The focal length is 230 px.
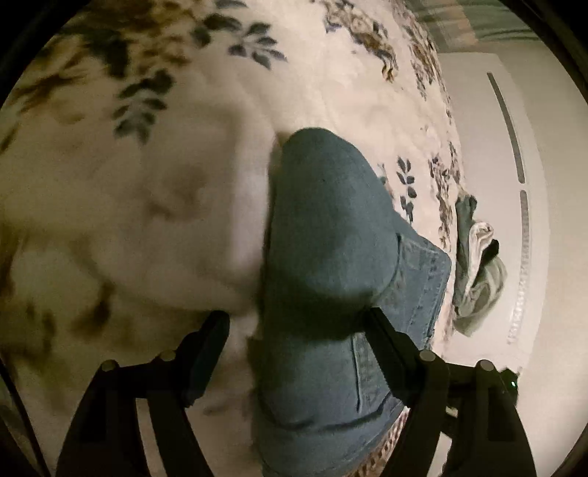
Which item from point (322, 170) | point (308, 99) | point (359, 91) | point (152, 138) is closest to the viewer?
point (152, 138)

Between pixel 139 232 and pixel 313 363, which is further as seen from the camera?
pixel 313 363

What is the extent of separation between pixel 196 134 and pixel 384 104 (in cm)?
24.0

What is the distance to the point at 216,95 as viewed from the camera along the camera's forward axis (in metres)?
0.099

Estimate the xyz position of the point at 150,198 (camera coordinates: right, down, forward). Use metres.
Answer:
(-0.066, -0.023, 0.085)

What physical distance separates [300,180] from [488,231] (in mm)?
753

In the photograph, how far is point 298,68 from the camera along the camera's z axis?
0.440 feet

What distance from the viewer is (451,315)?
1.963ft

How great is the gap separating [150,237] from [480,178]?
1170mm

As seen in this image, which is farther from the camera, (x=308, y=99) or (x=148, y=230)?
(x=308, y=99)

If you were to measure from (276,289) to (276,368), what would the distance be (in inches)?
1.85

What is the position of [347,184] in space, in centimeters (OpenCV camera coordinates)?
(2.7, -3.4, 11.4)

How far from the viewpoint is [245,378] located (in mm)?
123

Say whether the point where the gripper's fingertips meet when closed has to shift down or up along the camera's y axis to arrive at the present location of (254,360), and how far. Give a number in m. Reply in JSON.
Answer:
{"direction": "down", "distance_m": 0.037}

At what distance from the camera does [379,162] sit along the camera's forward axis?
20.9 cm

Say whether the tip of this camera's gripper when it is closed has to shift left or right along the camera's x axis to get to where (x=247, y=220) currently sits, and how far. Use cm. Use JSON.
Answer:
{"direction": "left", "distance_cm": 2.7}

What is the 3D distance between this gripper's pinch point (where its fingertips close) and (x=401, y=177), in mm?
212

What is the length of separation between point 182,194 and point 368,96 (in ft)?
0.724

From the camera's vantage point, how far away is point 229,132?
10.8 cm

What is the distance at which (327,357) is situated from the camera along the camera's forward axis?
0.388ft

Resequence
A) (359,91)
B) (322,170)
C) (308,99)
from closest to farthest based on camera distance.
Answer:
(322,170), (308,99), (359,91)

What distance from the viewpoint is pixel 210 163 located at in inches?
4.06

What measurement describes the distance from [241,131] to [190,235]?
64 mm

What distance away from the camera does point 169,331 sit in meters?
0.094

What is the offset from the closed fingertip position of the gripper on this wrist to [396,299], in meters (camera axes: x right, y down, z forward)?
(0.077, 0.004, 0.027)

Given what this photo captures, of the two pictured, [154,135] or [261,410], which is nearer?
[154,135]

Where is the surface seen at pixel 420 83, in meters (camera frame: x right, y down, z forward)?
(0.284, -0.377, 0.349)
